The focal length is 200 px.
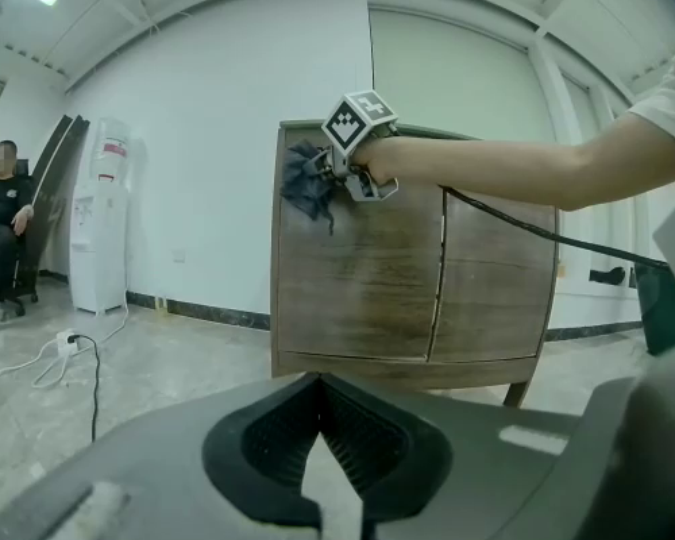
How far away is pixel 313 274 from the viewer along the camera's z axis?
1.410 feet

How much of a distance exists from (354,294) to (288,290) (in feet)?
0.47

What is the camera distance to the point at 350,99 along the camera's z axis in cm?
23.4

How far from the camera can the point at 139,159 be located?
90.2cm

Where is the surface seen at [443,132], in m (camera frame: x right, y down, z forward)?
(0.248, -0.310, 0.395)

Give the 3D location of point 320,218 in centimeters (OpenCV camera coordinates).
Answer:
(-3.4, -11.0, 42.0)

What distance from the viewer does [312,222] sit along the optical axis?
1.381ft

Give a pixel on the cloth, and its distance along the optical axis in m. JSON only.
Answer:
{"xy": [309, 184], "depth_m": 0.386}

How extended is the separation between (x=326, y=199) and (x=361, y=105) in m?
0.19

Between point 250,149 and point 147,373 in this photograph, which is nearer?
point 147,373

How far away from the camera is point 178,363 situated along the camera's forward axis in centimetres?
57.9

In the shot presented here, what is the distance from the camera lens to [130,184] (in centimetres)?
91.6

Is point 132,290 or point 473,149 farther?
point 132,290

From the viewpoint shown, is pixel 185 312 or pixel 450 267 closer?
pixel 450 267

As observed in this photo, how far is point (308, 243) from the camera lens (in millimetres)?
424

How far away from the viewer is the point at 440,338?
0.44m

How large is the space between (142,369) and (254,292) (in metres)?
0.61

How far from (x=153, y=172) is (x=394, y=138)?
57.82 inches
